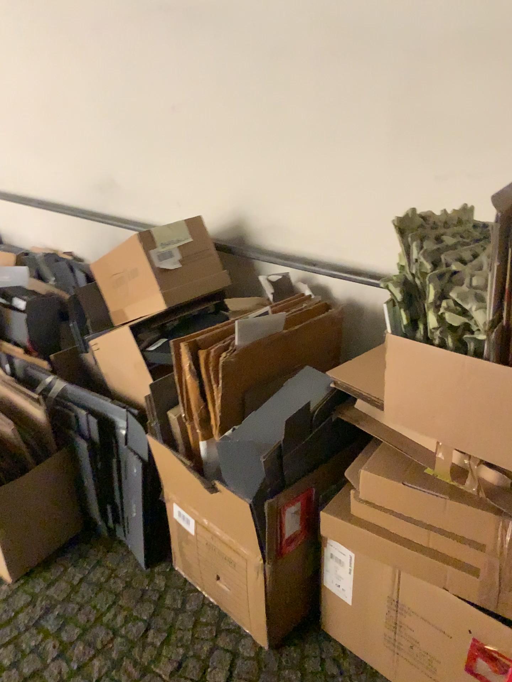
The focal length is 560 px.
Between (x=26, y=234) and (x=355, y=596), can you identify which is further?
(x=26, y=234)

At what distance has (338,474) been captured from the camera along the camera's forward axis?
1.47 m

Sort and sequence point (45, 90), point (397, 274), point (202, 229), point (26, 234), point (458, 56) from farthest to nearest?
1. point (26, 234)
2. point (45, 90)
3. point (202, 229)
4. point (458, 56)
5. point (397, 274)

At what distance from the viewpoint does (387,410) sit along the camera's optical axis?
3.72 feet

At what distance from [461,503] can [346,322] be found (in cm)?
75

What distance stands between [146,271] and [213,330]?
15.6 inches

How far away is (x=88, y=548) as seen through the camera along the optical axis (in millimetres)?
1840

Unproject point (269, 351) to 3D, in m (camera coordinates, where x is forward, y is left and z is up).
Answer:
(1.45, -0.04, -0.05)

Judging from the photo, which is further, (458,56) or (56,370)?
(56,370)

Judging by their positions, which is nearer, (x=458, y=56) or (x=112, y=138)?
(x=458, y=56)

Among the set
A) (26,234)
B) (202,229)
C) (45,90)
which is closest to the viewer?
(202,229)

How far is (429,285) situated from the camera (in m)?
1.02

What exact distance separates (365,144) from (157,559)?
4.56ft

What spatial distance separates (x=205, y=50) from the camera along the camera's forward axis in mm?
1804

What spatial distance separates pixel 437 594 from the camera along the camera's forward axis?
1177mm

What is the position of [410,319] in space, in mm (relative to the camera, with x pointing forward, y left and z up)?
(1062, -293, 26)

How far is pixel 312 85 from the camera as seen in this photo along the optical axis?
159cm

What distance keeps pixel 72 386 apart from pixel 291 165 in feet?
3.35

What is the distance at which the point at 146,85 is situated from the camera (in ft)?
6.65

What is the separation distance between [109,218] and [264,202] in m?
0.91

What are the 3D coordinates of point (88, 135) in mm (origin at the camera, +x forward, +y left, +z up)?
(2357, 697, 826)

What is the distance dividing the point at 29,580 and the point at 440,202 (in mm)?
1620

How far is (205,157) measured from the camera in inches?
76.7
